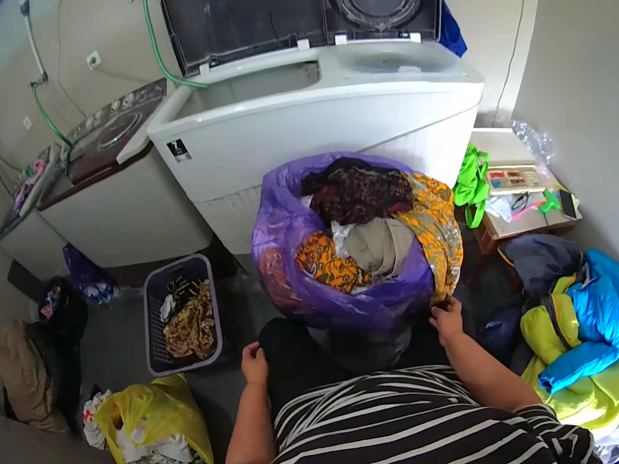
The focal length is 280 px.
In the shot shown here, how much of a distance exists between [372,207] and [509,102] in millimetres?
1312

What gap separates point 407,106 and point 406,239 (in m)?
0.36

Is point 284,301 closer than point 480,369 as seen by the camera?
No

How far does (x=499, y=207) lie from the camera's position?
847 mm

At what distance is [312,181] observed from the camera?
0.70 meters

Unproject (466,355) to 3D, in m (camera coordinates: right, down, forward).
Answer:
(0.294, 0.238, 0.423)

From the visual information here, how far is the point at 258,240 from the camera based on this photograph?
0.71 meters

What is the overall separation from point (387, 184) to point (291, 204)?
0.22 metres

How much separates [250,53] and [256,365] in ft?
3.41

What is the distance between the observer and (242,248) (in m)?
1.11

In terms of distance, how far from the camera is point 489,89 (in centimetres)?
105.3

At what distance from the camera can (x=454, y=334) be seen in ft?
1.58

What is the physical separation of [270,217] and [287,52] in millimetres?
633

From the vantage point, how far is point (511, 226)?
80.2 cm

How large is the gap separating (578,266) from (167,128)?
4.895 ft

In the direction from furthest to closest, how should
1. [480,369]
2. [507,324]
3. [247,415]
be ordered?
[507,324]
[247,415]
[480,369]

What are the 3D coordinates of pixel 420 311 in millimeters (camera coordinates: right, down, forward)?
(297, 217, 682)

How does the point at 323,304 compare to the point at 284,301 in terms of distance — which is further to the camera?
the point at 284,301

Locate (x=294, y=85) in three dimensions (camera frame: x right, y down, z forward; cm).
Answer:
(-8.8, -65.6, 111.3)

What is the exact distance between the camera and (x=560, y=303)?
53.8cm

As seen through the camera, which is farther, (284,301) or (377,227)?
(284,301)

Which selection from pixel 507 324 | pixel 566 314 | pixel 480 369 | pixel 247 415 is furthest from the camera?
pixel 507 324

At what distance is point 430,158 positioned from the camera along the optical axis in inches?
30.21
